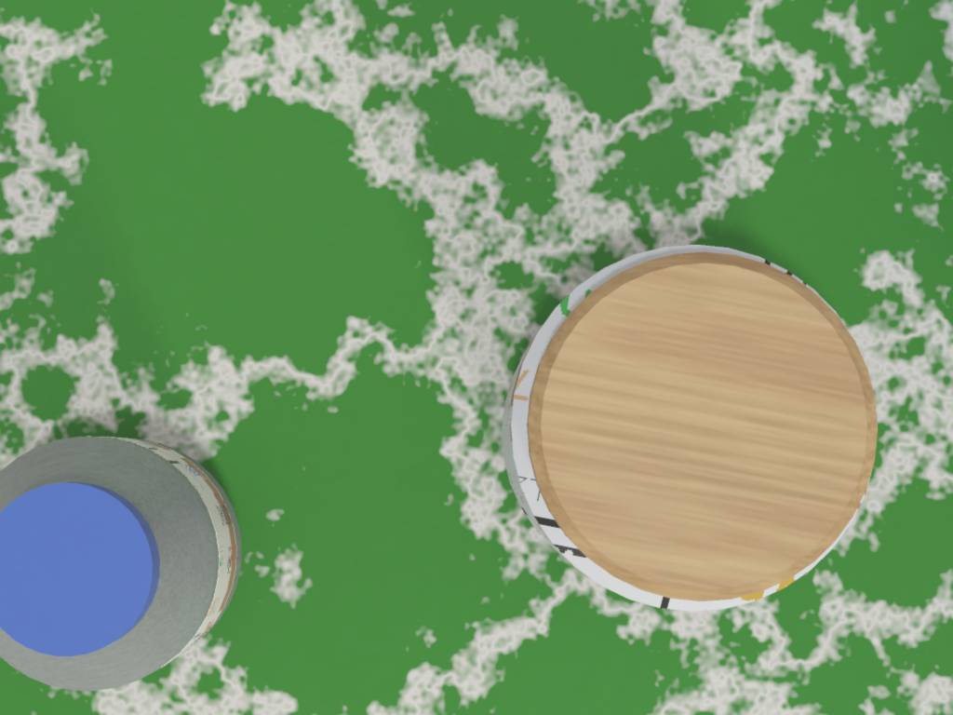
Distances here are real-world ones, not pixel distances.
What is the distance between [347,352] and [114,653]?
0.107 metres

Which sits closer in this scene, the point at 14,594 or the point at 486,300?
the point at 14,594

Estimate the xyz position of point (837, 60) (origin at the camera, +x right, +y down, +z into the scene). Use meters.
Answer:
(0.075, -0.062, 0.619)

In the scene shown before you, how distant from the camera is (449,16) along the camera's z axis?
618 mm

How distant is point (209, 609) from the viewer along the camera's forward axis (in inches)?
21.86

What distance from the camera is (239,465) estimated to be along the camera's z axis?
2.017ft

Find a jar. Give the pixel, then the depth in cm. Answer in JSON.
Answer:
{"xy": [691, 428], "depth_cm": 48.7}

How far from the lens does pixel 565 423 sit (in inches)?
19.18

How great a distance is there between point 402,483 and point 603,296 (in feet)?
0.449

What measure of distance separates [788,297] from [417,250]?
14.4cm

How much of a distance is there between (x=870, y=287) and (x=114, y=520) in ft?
0.597

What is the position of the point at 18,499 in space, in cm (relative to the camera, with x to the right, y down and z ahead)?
(-7.9, 2.5, 51.5)

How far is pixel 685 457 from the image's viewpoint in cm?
48.7

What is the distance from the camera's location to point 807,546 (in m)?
0.487

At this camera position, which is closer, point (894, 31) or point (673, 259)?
point (673, 259)

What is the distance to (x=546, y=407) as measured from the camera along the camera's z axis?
0.487m

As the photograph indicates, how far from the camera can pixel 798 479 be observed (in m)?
0.487

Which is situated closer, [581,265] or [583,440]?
[583,440]
